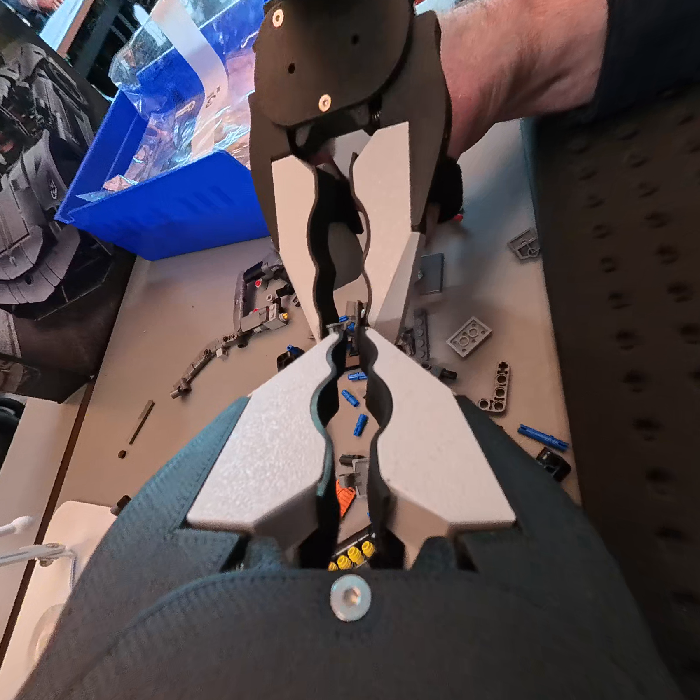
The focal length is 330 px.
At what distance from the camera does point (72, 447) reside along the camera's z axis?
393 millimetres

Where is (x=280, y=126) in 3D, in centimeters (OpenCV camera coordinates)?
(-3.1, -9.9, 15.6)

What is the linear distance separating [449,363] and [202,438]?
0.17 m

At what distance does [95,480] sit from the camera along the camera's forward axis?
348 millimetres

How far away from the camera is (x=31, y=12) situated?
2201 mm

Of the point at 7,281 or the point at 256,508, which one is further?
the point at 7,281

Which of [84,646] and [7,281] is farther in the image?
[7,281]

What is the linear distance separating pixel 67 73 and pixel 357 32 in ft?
1.76

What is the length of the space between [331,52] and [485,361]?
0.556 ft

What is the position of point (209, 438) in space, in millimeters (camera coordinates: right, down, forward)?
(-34, 22, 81)

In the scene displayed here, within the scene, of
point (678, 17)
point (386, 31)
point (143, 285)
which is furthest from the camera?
point (143, 285)

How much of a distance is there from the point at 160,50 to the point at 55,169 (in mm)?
189

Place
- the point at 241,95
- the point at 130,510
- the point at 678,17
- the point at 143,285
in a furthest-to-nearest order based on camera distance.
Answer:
the point at 143,285
the point at 241,95
the point at 678,17
the point at 130,510

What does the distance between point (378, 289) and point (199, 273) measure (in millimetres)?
321

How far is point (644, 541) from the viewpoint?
0.13 meters

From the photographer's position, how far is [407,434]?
0.266 ft

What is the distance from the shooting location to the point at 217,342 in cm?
33.0

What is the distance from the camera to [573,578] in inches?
2.06

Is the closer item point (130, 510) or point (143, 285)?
point (130, 510)

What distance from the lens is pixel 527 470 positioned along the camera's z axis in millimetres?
71

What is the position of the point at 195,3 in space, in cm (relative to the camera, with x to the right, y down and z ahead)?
(-15.2, -33.9, 35.0)

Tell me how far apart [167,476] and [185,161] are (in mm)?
410

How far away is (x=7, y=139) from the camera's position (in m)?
0.38
